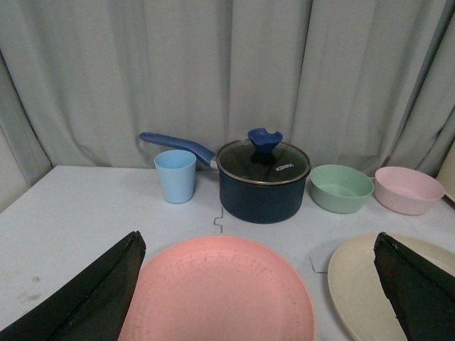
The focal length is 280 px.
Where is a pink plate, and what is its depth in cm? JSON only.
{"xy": [225, 288], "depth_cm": 38.2}
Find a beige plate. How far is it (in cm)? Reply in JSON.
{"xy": [348, 259], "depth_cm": 41.5}
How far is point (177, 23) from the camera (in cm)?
46.4
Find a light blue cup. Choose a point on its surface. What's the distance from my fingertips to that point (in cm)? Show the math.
Where the fingertips would meet: pixel (251, 234), depth ≈ 10.2 cm
Light blue cup: pixel (179, 186), depth ≈ 52.6 cm
Ahead = object depth - fingertip depth = 52.6 - 10.2 = 42.4 cm
Right of the fingertips ≈ -9.7 cm
Down from the fingertips ≈ 0.0 cm
Distance = √(ahead² + right² + down²) = √(42.4² + (-9.7)² + 0.0²) = 43.5 cm
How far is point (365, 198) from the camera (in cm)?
51.0
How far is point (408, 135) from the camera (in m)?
0.572
